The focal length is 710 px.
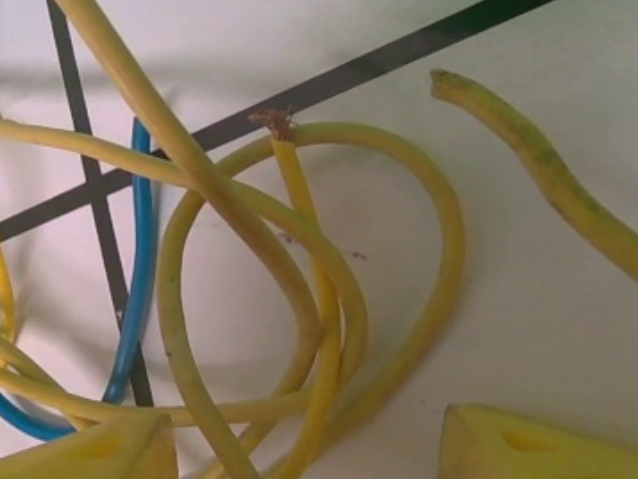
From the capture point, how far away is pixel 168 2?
0.384 ft

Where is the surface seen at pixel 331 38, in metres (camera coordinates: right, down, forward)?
(0.002, -0.030, 0.104)

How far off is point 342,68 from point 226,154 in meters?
0.024

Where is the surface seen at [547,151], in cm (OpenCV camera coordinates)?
(2.9, -1.1, 9.1)

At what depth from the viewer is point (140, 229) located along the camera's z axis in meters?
0.120

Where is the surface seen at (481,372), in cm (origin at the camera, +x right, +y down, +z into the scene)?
(2.1, 1.7, 9.5)

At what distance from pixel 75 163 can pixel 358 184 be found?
5.6 centimetres

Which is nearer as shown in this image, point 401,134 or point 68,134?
point 401,134

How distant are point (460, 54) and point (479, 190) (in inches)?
0.74

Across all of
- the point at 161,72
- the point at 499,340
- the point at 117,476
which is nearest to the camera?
the point at 117,476

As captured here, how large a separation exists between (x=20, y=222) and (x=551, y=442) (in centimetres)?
10.2

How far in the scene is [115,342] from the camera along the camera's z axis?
0.123 metres

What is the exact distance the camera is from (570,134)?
89 mm

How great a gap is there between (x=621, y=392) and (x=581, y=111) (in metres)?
0.035

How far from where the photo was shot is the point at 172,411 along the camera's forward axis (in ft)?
0.377

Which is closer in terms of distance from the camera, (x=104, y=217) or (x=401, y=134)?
(x=401, y=134)

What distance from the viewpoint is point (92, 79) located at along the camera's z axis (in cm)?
12.5

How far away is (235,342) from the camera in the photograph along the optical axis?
112 millimetres

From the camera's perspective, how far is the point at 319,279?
102 mm

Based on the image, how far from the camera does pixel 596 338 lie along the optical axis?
0.292 ft

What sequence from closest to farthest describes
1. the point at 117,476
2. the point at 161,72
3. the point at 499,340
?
1. the point at 117,476
2. the point at 499,340
3. the point at 161,72

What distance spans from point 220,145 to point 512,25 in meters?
0.048

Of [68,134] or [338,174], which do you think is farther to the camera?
[68,134]
